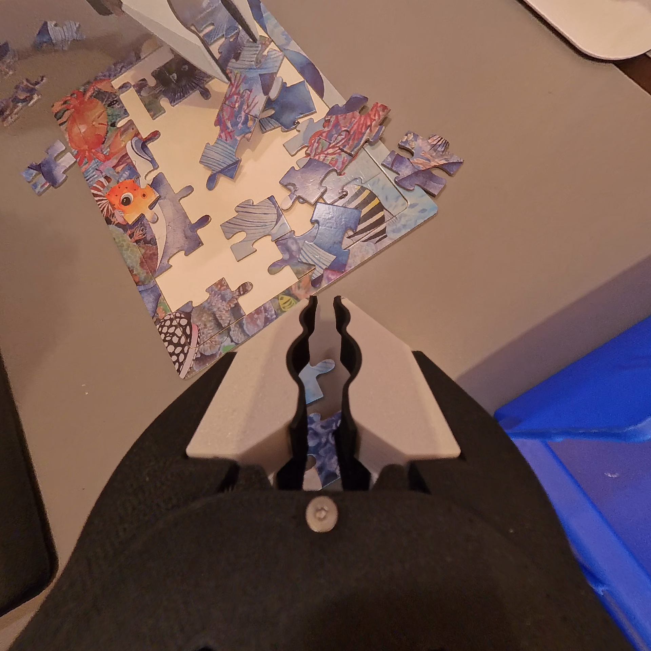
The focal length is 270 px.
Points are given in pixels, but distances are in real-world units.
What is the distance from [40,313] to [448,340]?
1.029 feet

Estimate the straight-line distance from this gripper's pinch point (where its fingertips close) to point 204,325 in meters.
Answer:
0.101

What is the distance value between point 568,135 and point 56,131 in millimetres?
425

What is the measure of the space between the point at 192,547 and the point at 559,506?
13.4cm

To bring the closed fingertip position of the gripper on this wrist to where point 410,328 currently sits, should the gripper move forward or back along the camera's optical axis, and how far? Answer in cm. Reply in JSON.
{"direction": "forward", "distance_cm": 2.5}

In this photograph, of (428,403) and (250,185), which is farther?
(250,185)

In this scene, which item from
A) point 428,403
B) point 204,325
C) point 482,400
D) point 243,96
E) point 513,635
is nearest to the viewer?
point 513,635

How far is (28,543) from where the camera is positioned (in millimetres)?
178

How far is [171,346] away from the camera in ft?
0.655

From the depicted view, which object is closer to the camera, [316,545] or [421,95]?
[316,545]

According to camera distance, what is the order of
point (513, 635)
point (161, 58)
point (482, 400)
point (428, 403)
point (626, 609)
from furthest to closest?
1. point (161, 58)
2. point (482, 400)
3. point (626, 609)
4. point (428, 403)
5. point (513, 635)

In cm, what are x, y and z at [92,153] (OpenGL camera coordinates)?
(-20.8, 15.4, -24.4)

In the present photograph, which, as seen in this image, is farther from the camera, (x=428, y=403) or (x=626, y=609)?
(x=626, y=609)

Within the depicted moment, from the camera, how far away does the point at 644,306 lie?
16.1cm

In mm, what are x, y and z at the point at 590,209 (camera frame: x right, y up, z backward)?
(169, 74, -174)

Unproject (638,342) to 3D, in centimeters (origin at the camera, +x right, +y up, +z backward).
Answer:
(14.4, -0.8, -12.5)

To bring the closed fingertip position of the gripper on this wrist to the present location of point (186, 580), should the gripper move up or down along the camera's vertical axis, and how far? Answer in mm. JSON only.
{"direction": "down", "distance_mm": 54}

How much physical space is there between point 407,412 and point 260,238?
0.174 meters

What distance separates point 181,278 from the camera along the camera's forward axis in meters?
0.208

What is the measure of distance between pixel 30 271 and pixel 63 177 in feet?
0.293

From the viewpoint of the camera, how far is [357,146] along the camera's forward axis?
0.672 feet

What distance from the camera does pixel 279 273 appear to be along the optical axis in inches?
7.79

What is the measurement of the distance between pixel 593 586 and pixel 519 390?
85 mm

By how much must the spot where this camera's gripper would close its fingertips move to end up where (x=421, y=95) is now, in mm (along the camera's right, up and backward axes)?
(72, 160, -54)

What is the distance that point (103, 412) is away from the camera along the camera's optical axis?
19.8cm

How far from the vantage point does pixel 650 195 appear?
0.170 m

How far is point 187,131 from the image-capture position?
233mm
